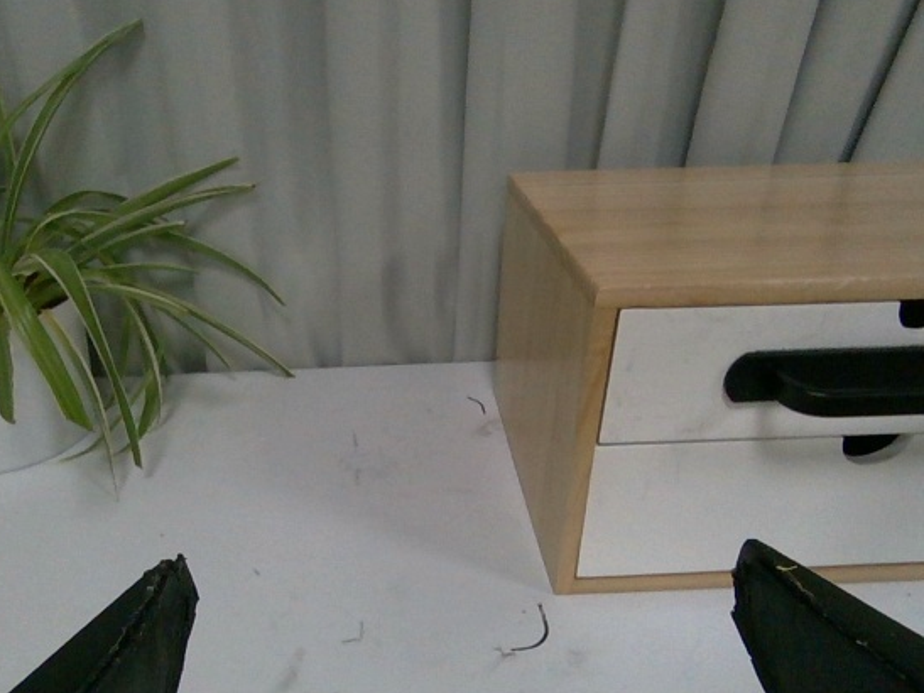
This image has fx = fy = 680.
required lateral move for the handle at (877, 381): Right
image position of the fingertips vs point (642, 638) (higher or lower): Higher
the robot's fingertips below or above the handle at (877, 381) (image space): Below
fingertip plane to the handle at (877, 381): 0.208 m
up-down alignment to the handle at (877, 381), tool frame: 0.081 m down
